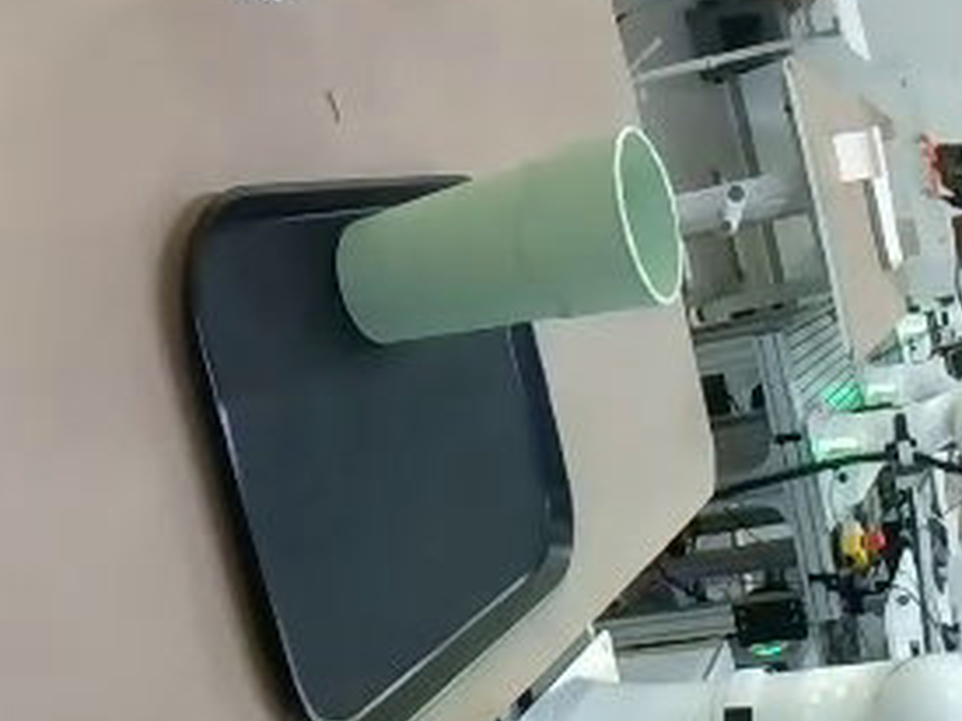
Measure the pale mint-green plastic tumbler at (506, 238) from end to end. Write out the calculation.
Physical size ≈ 17.2 cm
Edge pixels: (336, 267), (675, 211)
Size in pixels = √((675 − 336)² + (267 − 211)²) = 344 px
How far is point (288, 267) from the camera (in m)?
0.59
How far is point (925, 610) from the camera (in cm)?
278.3
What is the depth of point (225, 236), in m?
0.55
